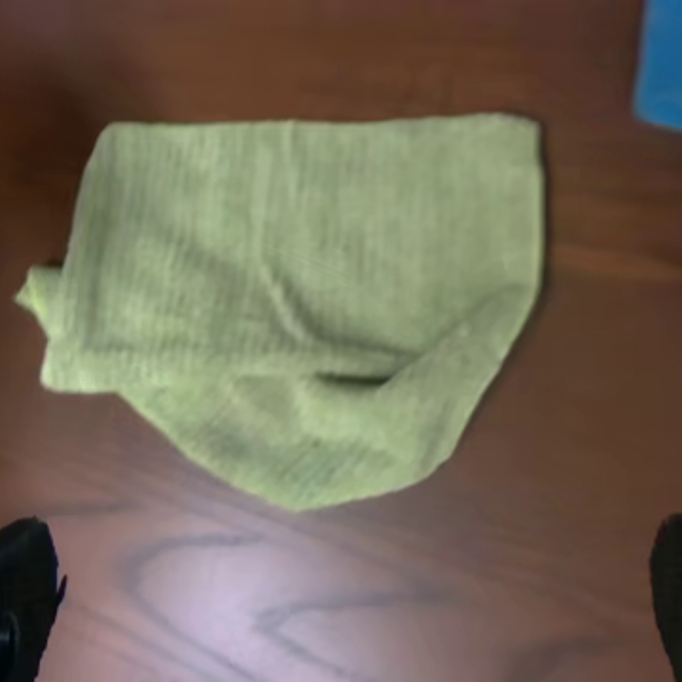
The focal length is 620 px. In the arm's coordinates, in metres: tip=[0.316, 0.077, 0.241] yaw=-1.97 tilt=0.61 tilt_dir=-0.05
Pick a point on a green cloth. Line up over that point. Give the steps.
Green cloth: at (288, 296)
Where the gripper would land: (452, 466)
Gap right in the image: about -0.095 m
Gap up in the image: about 0.098 m
Image right, in the arm's axes = (cos(yaw), sin(yaw)) = (cos(-1.97), sin(-1.97)) = (-0.389, -0.921)
Image up, in the arm's axes = (-sin(yaw), cos(yaw)) = (0.921, -0.389)
Move = gap right * image right + gap up * image up = -0.095 * (-0.389, -0.921) + 0.098 * (0.921, -0.389) = (0.127, 0.049) m
Goal = tip + move = (0.316, 0.077) + (0.127, 0.049) = (0.443, 0.126) m
Length of the move = sqrt(0.127^2 + 0.049^2) = 0.136 m
Already lined up (within 0.02 m)? 0.136 >= 0.02, so no
